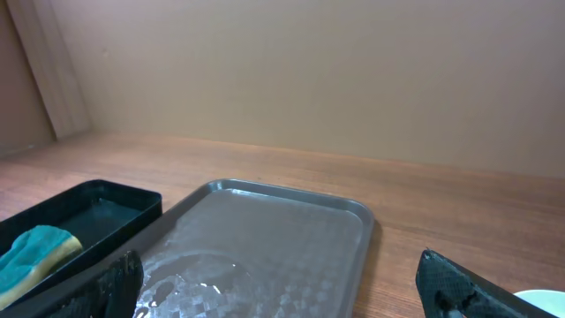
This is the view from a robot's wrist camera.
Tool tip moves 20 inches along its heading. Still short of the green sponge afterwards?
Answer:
no
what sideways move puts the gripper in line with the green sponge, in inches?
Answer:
12 inches to the left
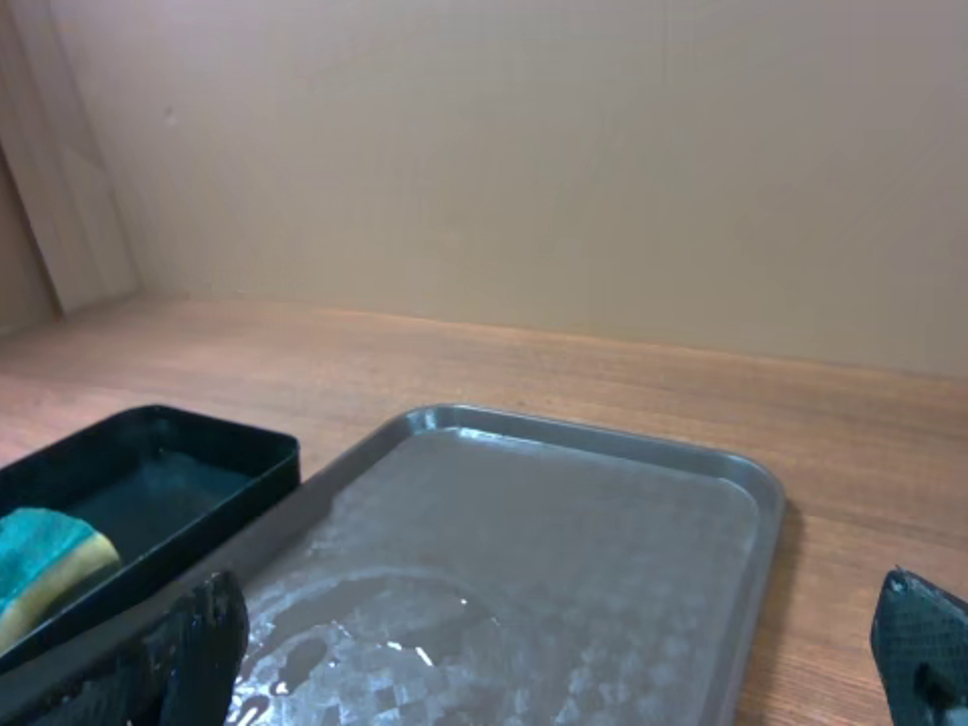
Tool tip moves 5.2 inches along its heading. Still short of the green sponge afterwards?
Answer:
yes
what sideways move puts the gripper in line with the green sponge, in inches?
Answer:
12 inches to the left
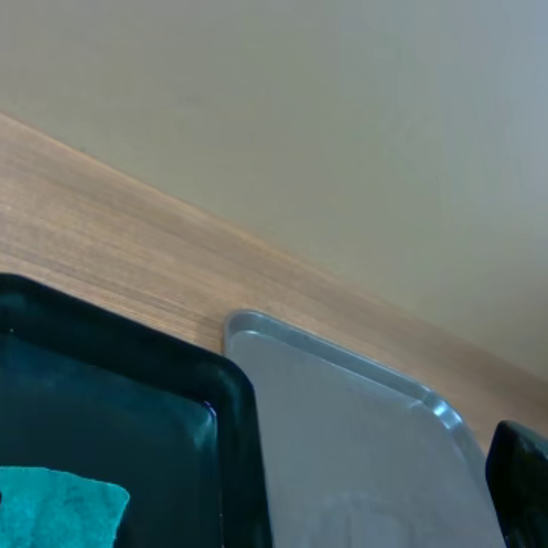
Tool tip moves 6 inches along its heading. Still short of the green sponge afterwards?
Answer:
no
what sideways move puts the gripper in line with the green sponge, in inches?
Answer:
3 inches to the left
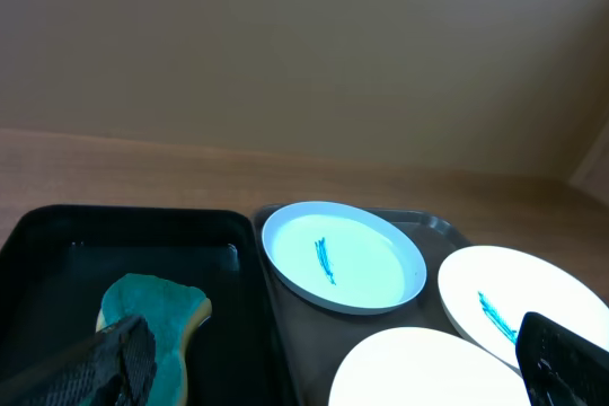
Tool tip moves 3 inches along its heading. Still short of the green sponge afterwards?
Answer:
yes
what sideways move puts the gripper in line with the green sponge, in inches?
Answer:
5 inches to the left
